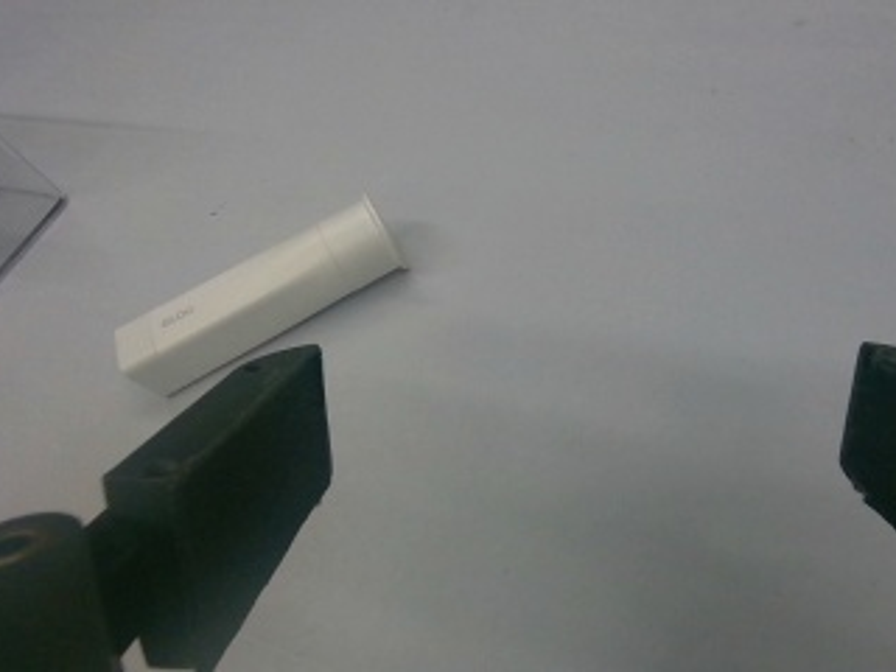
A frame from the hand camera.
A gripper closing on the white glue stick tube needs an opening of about 0.024 m.
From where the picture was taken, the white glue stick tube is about 0.178 m away.
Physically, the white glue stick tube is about 0.085 m in length.
